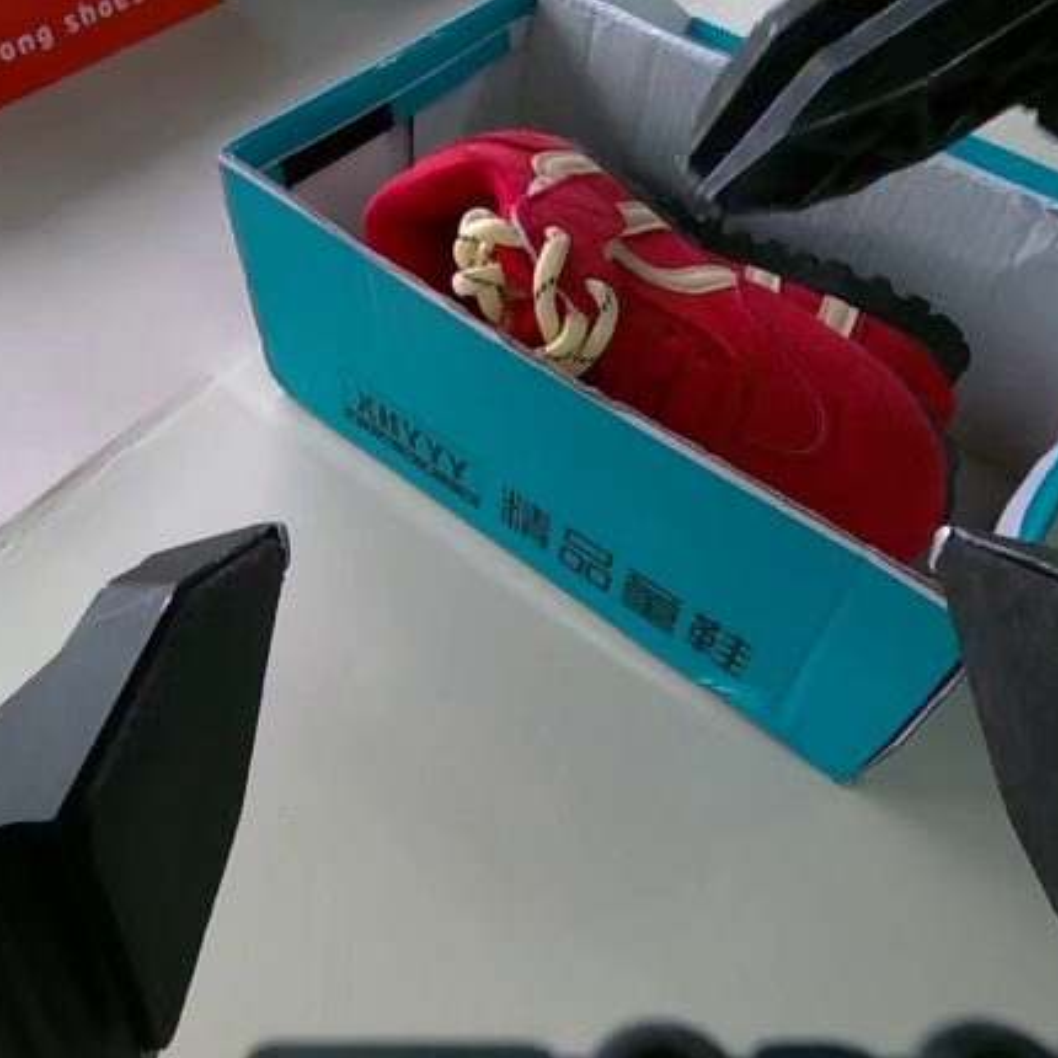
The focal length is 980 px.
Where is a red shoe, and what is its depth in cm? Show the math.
Position in the image: (766, 372)
Endpoints: (410, 168), (947, 473)
Apparent span = sqrt((947 - 410)**2 + (473 - 168)**2) = 618 px
True span ~ 15.7 cm
Distance = focal length * true span / apparent span = 980 * 15.7 / 618 = 24.9 cm
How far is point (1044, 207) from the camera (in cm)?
25.2
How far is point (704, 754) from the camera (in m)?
0.25
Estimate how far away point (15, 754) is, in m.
0.07
